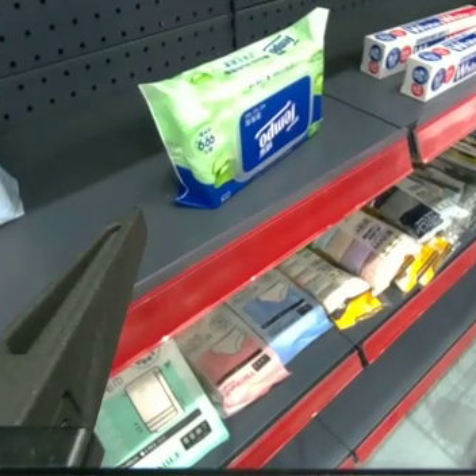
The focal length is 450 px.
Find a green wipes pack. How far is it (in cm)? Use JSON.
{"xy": [235, 110], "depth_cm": 33.9}
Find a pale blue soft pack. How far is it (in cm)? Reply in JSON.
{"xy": [275, 306], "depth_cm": 77.6}
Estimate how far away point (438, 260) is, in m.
0.859
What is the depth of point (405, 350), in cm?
119.8
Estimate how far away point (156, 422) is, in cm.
61.3
